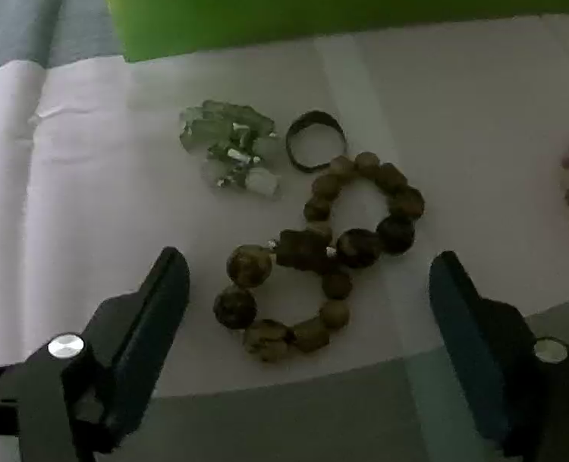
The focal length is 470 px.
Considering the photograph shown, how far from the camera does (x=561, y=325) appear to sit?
0.12m

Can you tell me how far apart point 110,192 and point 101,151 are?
0.059ft

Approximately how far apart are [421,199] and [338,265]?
0.03 m

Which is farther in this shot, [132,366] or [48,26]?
[48,26]

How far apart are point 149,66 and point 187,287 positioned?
0.314 ft

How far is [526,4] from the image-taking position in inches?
6.86

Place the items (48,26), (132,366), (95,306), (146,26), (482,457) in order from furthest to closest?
(48,26) → (146,26) → (95,306) → (482,457) → (132,366)

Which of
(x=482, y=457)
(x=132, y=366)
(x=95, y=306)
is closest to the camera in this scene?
(x=132, y=366)

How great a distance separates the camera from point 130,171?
0.15m

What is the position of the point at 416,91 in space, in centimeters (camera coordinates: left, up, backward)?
(-4.9, 5.0, -16.1)

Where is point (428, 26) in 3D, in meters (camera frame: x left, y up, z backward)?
(-0.062, 0.086, -0.178)

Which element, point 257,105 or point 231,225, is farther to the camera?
point 257,105

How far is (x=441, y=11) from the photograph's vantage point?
172 mm

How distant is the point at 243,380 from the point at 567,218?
11.3 cm

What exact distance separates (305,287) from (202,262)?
0.03m

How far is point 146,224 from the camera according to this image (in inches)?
5.49

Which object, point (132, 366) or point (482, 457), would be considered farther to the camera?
point (482, 457)

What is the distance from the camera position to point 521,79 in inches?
6.43

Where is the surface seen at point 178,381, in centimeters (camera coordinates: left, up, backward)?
(2.8, -4.1, -11.9)

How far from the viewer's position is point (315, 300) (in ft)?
0.42

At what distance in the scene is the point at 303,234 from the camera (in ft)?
0.40

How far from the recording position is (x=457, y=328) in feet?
0.32
